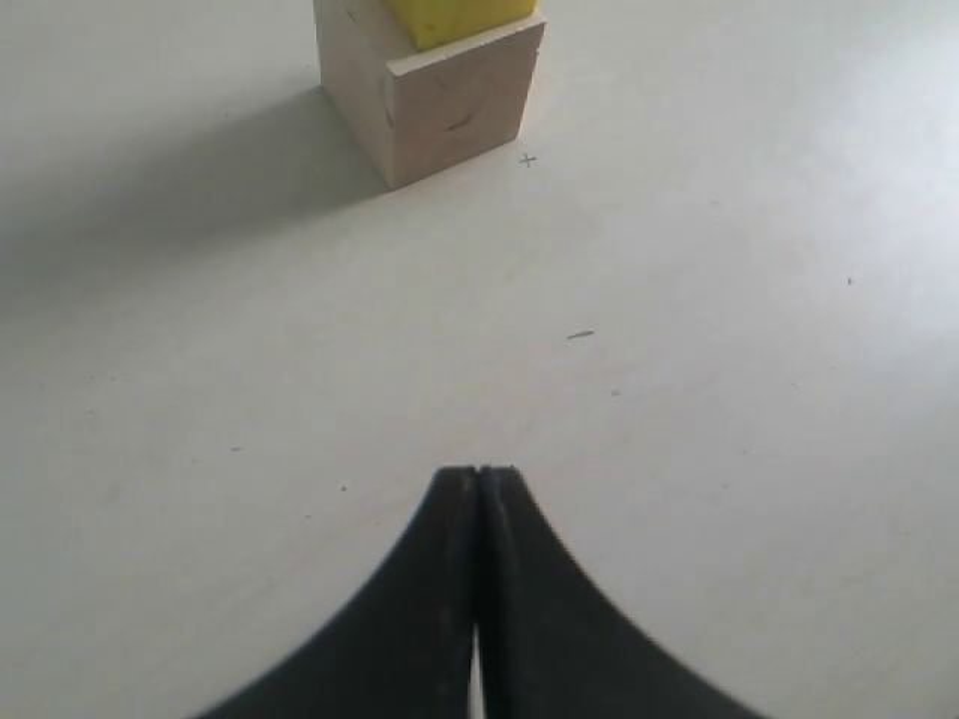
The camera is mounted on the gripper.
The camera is 0.310m above the table.
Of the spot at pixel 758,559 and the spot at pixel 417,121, the spot at pixel 417,121 is higher.
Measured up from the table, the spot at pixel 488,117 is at 0.029m.
